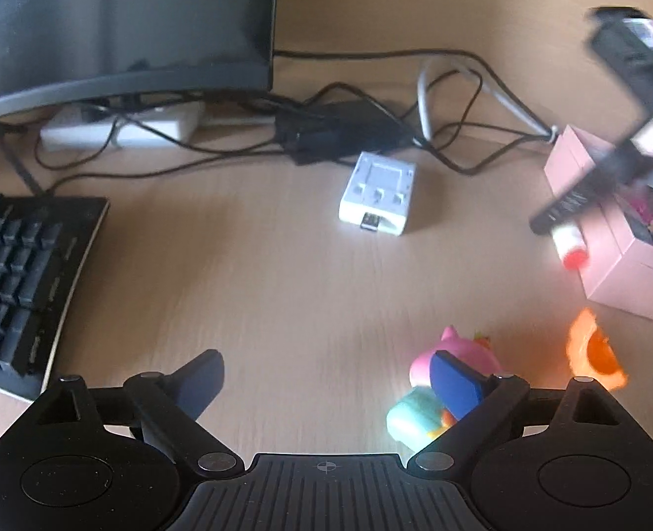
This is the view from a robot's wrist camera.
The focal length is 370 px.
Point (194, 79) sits 20.2 centimetres from the camera.
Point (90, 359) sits 16.9 centimetres from the camera.
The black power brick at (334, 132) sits 29.6 centimetres from the camera.
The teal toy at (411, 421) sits 14.5 centimetres from the camera.
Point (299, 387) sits 17.6 centimetres from the camera.
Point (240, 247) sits 23.6 centimetres from the camera.
